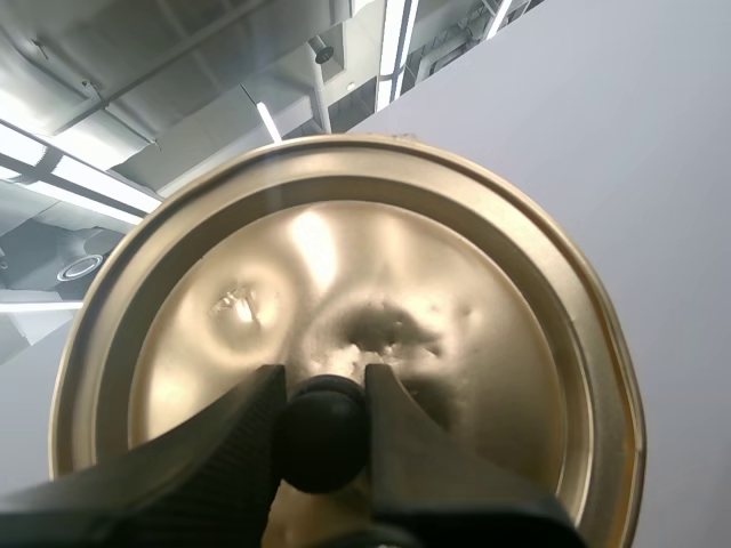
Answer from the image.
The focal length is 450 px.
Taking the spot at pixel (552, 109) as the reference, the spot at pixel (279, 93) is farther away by 37.9 centimeters.
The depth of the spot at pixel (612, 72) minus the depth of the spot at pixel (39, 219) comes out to -63.8 centimeters.
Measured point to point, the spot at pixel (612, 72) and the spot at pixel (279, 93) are 57.5 centimeters apart.
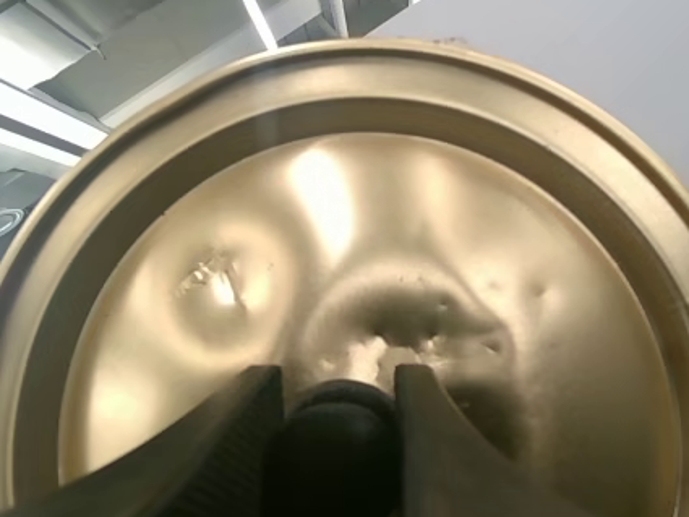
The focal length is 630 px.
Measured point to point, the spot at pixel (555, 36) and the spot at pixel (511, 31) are 3.1 centimeters apart.
